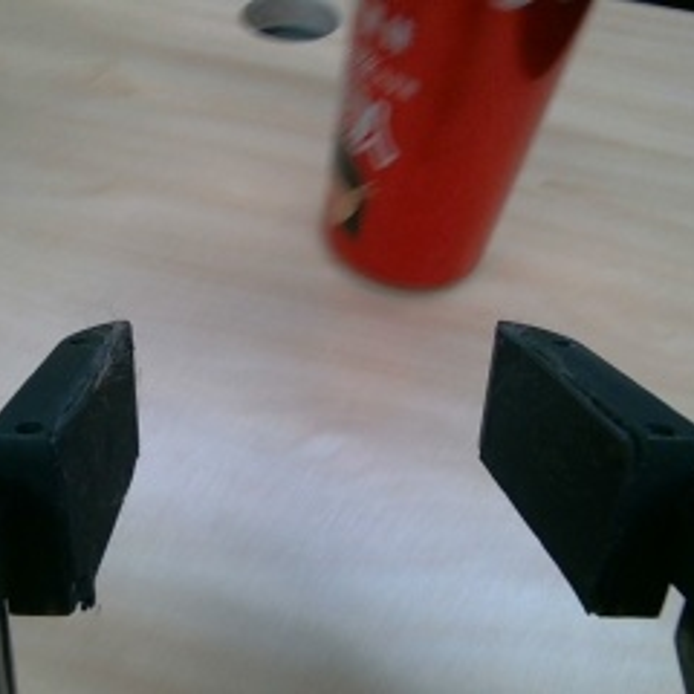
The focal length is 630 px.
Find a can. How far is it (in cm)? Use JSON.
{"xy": [452, 62], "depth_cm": 15.3}
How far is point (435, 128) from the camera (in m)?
0.165
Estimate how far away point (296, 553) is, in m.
0.155
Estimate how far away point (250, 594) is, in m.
0.149
